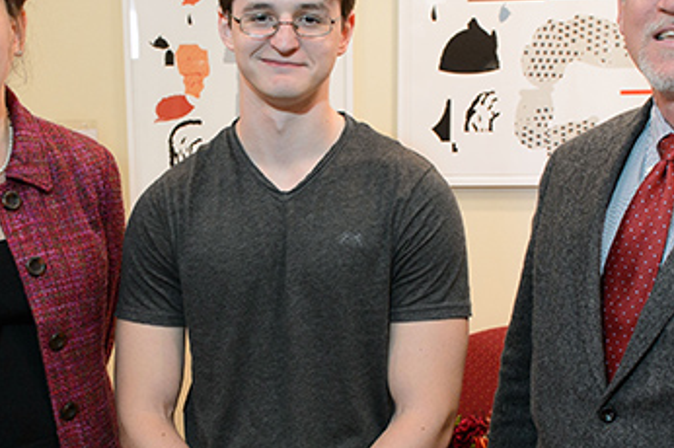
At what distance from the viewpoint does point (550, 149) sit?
2.81m

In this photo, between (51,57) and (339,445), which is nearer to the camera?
(339,445)

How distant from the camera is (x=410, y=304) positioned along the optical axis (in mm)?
1383

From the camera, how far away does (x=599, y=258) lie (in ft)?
4.17

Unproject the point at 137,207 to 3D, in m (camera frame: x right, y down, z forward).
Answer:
(-0.34, -0.03, 1.48)

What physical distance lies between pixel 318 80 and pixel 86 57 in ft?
6.29

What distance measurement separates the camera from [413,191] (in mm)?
1397

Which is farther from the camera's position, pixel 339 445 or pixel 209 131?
pixel 209 131

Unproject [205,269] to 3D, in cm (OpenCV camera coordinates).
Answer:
(-21, 7, 139)

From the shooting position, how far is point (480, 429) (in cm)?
198

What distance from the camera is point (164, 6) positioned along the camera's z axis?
9.70ft

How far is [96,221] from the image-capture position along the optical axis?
5.56ft

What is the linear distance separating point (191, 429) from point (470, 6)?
1808mm

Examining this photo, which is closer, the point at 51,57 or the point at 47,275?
the point at 47,275

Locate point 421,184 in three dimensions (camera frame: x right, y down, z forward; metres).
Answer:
(0.14, -0.07, 1.41)

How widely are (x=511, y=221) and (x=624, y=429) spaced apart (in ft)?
5.70

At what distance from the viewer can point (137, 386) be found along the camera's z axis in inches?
57.1

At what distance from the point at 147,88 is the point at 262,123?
169 centimetres

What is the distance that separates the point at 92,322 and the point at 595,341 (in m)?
0.91

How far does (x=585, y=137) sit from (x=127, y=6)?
1984mm

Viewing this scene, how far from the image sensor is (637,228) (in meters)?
1.25
